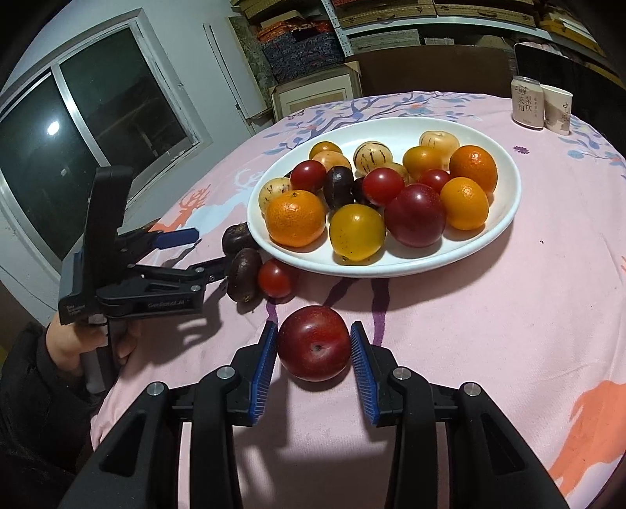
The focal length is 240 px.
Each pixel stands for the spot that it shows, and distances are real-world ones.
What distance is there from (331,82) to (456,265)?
1.41 metres

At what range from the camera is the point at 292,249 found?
0.608 feet

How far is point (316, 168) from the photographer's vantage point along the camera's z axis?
0.610 ft

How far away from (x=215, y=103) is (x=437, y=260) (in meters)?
1.56

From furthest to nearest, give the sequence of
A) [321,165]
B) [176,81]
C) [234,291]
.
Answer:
[176,81], [321,165], [234,291]

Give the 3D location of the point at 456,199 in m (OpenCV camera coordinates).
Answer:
(0.091, -0.043, 0.131)

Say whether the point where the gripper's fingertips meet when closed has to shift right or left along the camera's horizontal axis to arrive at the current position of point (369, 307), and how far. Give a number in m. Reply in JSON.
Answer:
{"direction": "right", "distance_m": 0.033}

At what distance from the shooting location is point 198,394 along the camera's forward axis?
64 millimetres

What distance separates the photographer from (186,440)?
0.12m

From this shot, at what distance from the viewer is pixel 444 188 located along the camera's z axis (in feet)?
0.46

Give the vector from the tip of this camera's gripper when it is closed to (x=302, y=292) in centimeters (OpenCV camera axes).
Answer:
(-1.0, -1.8, 4.5)

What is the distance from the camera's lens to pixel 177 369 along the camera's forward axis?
6.41 inches

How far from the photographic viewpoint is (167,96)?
0.94 m

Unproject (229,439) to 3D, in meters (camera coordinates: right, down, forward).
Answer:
(-0.024, 0.048, 0.052)

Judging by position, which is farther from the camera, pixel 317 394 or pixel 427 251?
pixel 427 251

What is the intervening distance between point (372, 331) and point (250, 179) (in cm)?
30.3

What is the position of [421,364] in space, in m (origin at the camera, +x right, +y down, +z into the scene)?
(0.057, 0.052, 0.113)

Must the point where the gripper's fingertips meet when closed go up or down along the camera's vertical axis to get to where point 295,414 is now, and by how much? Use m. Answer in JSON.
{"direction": "down", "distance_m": 0.046}

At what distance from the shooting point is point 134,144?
36.65 inches

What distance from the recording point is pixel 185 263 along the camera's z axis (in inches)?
10.09

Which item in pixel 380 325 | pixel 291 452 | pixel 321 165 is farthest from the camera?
pixel 321 165

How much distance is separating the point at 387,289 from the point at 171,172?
1.36 meters

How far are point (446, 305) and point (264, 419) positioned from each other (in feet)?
0.42

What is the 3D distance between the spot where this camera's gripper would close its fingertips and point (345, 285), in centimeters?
4.8

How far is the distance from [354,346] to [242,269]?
3.74 inches

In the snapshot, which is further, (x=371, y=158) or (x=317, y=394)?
(x=371, y=158)

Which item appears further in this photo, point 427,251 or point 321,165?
point 321,165
